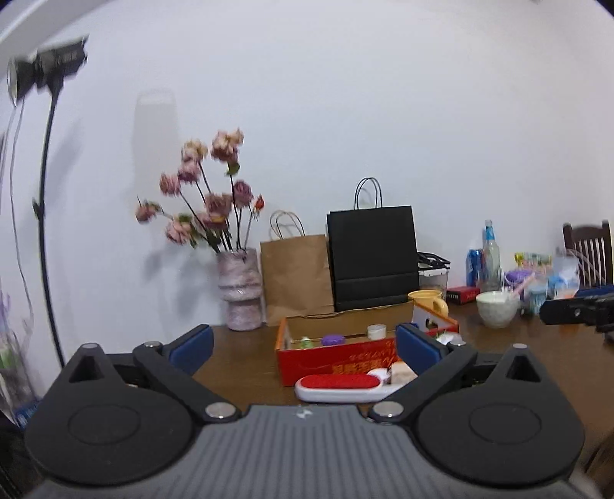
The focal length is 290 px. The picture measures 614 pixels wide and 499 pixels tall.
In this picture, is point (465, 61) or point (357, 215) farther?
point (465, 61)

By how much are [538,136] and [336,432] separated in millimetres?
1486

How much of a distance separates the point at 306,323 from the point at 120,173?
0.91 m

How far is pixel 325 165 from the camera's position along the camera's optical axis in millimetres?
917

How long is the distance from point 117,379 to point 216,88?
1106 millimetres

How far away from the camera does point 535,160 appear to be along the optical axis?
35.74 inches

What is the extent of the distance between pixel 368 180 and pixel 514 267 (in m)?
0.70

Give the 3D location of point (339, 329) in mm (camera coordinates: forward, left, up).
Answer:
(676, -82, -178)

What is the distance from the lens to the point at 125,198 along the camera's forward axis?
921mm

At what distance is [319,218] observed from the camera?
3.035ft

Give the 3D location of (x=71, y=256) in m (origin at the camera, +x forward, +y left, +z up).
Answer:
(0.928, 1.012, 0.000)

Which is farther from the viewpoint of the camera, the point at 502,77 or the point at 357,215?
the point at 502,77

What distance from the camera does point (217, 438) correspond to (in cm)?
4.9

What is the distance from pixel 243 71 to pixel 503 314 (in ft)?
3.76

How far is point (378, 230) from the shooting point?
2.684ft

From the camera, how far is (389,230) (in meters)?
0.82

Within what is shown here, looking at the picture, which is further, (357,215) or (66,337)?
(66,337)

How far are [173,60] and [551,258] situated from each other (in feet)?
5.54

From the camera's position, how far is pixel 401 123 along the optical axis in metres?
0.91

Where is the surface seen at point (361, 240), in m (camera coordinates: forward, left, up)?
(0.821, -0.162, 0.045)

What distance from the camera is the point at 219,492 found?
0.113 ft
